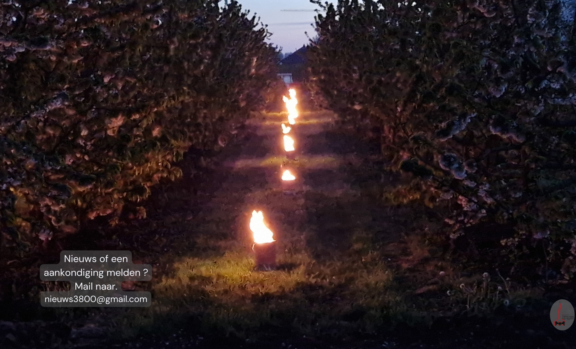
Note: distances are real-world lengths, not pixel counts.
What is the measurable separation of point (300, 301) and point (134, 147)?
275 cm

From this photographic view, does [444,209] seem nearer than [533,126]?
No

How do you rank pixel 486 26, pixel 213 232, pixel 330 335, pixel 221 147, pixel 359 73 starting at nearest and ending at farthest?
pixel 330 335, pixel 486 26, pixel 213 232, pixel 359 73, pixel 221 147

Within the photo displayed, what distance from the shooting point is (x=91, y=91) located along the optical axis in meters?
7.13

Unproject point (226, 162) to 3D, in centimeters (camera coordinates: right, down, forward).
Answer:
(-171, -32, 1670)

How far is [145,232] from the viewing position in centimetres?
959

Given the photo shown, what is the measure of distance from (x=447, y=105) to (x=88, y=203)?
14.9 feet

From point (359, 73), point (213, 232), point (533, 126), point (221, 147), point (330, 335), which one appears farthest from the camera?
point (221, 147)

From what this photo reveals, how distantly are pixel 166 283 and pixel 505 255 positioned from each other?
405 cm

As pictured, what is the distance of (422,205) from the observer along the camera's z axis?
1040 centimetres

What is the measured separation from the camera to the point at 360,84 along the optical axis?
50.4 feet

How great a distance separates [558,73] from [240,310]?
415 centimetres

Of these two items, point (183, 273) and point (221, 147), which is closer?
point (183, 273)

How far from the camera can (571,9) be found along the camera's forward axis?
36.4 ft

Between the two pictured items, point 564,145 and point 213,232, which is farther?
point 213,232

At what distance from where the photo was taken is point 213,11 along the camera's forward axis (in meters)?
16.3

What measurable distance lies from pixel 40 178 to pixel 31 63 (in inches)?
53.6

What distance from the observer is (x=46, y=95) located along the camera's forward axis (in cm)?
650

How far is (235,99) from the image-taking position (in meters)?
16.7

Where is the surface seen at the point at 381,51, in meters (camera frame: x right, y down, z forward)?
(1.84, -2.41, 11.80)

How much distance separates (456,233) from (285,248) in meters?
2.43

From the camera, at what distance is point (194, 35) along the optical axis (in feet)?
30.4

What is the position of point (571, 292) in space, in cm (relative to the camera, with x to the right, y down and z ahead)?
(288, 120, 612)
